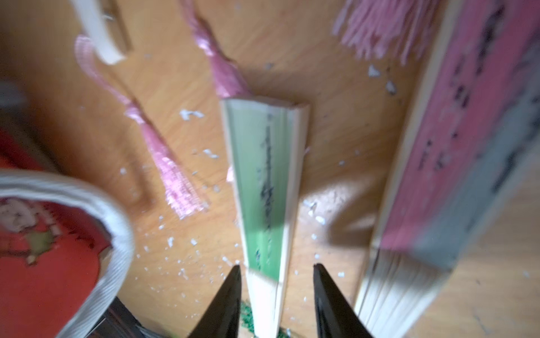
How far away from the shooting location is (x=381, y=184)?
0.078m

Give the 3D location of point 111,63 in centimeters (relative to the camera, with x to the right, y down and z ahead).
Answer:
(-9.5, -5.8, 11.2)

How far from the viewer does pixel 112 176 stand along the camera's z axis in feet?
0.627

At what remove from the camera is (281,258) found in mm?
116

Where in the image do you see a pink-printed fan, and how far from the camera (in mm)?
(455, 146), 60 mm

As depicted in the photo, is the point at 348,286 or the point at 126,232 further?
the point at 126,232

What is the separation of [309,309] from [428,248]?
0.313ft

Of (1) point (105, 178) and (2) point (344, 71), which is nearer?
(2) point (344, 71)

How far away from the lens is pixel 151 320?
0.437m

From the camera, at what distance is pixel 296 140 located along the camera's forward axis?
0.252ft

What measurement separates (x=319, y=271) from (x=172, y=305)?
32.5cm

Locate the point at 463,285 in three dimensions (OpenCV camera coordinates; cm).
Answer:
(8.2, 4.6, 8.0)

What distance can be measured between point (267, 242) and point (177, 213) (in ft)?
0.304

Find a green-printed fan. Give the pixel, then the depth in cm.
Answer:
(262, 175), 9.3 cm

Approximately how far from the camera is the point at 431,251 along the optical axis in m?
0.078

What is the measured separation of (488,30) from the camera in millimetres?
47

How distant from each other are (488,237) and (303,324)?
0.440 ft

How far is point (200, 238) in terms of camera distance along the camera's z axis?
165mm

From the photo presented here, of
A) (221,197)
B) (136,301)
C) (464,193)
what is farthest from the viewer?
(136,301)
